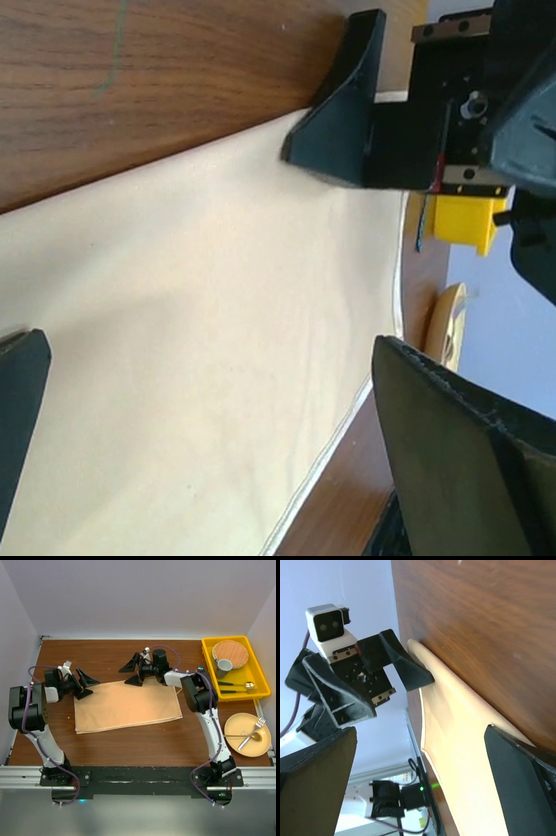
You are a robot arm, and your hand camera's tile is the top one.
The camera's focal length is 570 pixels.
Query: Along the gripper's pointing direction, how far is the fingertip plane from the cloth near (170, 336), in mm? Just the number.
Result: 36
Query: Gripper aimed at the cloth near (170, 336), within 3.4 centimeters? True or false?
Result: false
